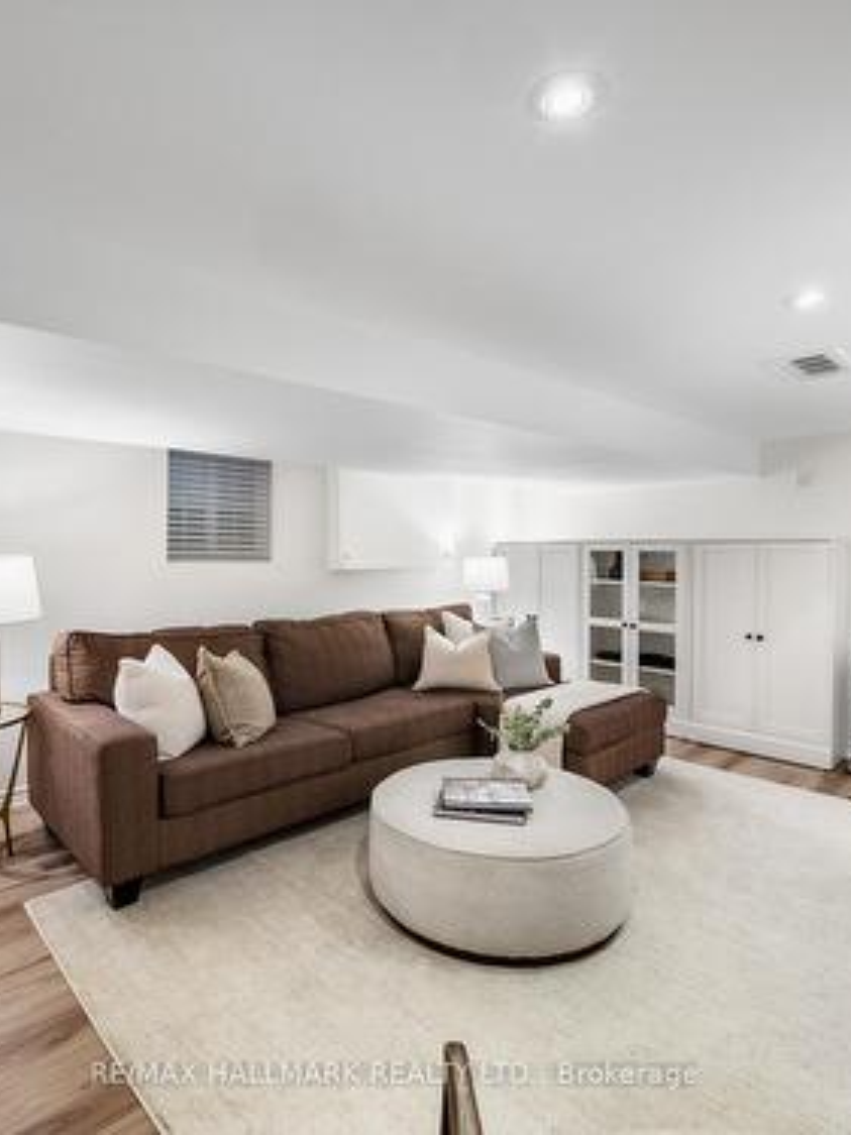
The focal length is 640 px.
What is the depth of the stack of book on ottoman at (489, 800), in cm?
236.1
